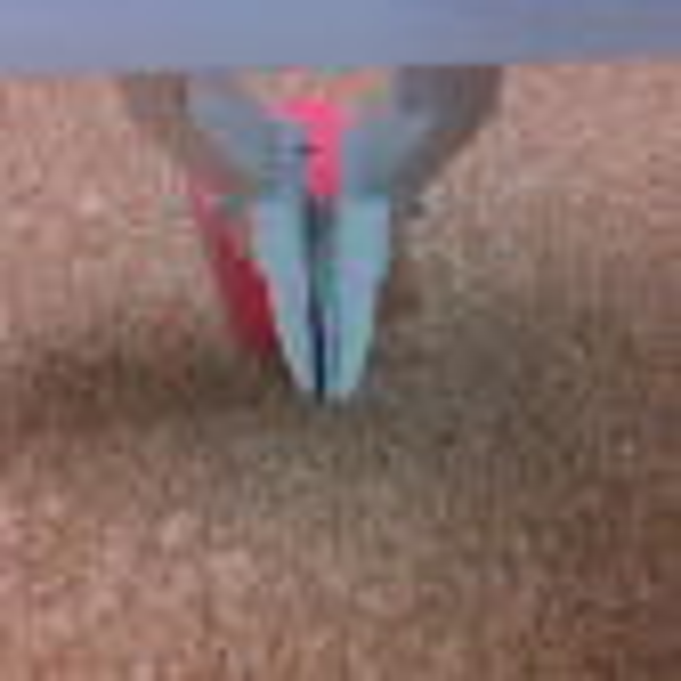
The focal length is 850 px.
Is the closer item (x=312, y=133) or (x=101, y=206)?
(x=312, y=133)

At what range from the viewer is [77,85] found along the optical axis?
0.26 m

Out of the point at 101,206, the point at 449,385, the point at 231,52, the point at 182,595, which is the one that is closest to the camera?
the point at 231,52

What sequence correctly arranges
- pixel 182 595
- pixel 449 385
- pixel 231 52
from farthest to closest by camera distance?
1. pixel 449 385
2. pixel 182 595
3. pixel 231 52

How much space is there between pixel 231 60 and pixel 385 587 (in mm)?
97

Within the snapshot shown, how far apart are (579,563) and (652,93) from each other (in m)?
0.15

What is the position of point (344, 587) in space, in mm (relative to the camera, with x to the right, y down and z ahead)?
(-1, 46, 160)

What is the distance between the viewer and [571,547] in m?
0.16

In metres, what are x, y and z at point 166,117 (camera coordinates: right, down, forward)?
(-0.037, -0.045, 0.173)

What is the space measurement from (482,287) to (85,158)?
0.12 m

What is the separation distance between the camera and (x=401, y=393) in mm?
186

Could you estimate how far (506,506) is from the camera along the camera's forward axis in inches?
6.63

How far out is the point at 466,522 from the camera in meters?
0.17

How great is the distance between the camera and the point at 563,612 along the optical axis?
0.509 feet

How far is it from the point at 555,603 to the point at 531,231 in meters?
0.10

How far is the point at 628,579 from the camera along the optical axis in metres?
0.16

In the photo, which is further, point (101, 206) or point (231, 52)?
point (101, 206)

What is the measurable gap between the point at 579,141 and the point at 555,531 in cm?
11.8

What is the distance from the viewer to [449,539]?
0.540 ft

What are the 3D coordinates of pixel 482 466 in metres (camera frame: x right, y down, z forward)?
(0.027, 0.025, 0.174)

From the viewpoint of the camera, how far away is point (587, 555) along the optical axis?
6.36 inches

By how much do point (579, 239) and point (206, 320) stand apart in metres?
0.09

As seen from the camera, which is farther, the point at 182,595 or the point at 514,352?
the point at 514,352
